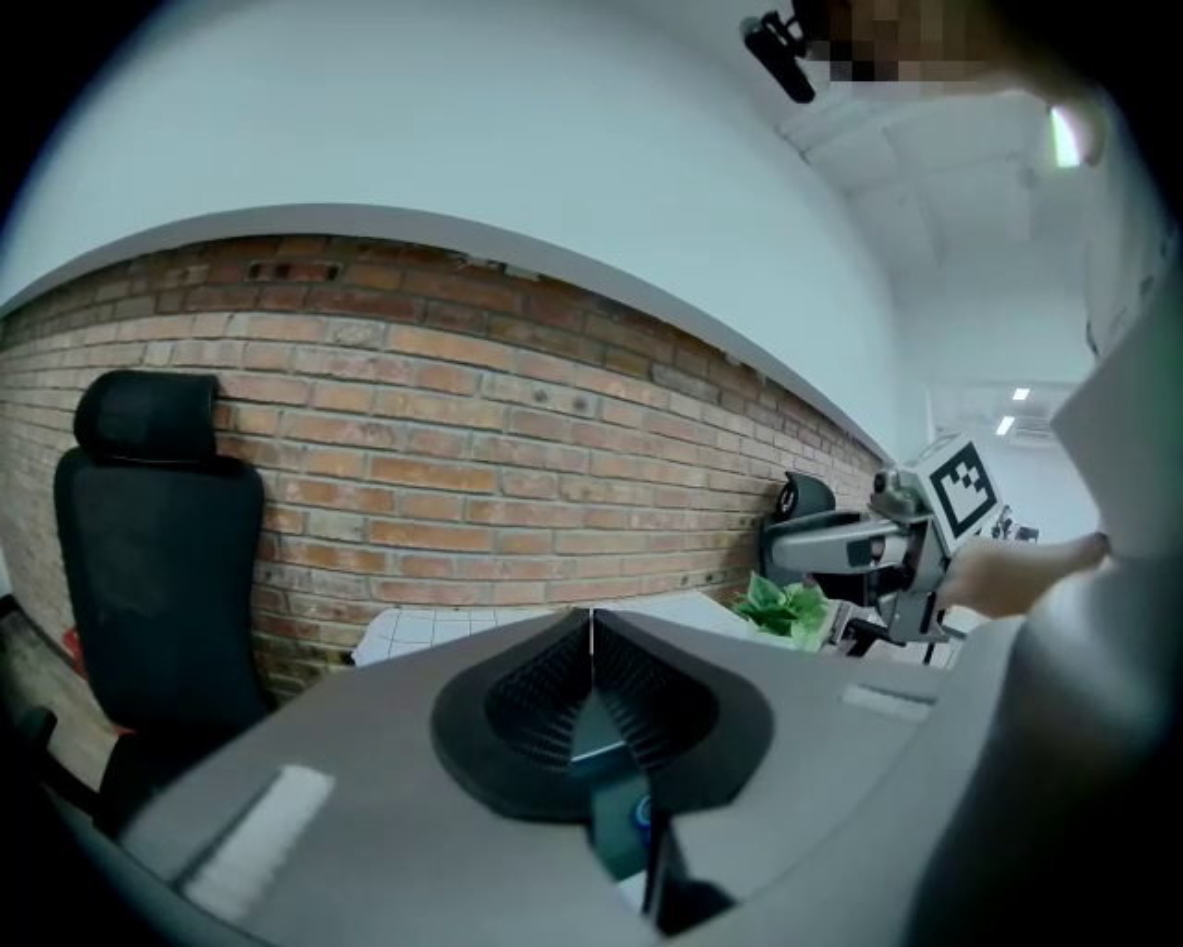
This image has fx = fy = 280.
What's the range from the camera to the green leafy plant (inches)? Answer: 14.6 inches
